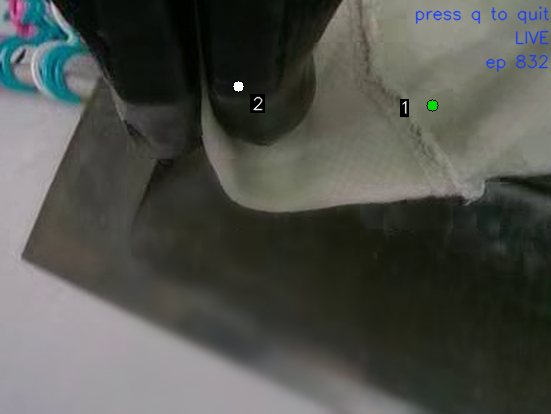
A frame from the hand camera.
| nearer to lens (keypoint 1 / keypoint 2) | keypoint 2 |
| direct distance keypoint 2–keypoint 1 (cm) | 4 |
